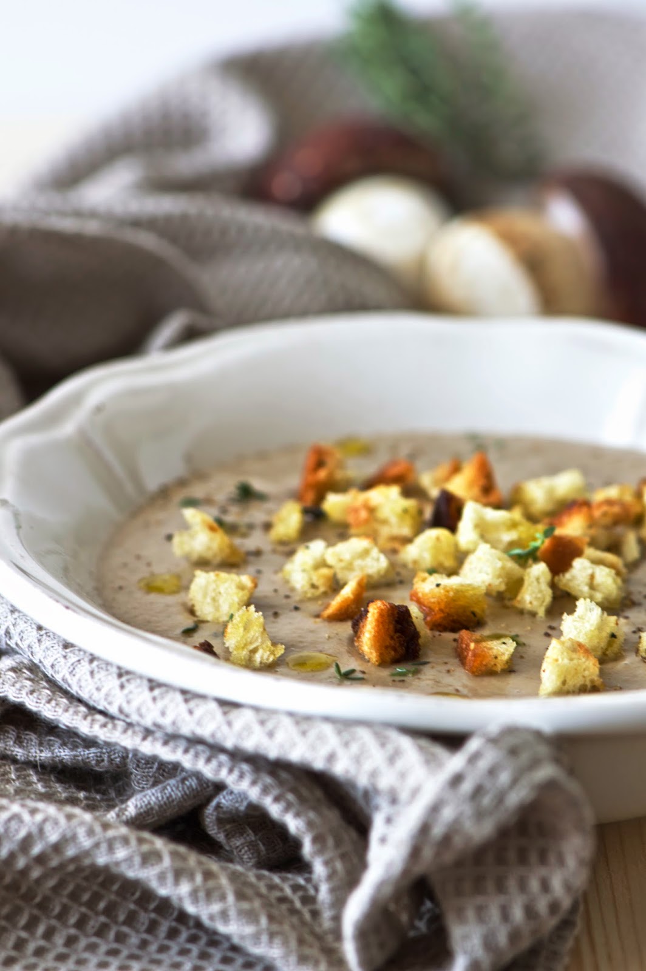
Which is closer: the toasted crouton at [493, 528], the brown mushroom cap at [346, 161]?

toasted crouton

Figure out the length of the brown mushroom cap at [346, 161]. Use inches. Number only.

2.4

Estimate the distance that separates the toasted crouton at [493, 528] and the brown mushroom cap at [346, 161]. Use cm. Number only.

20.3

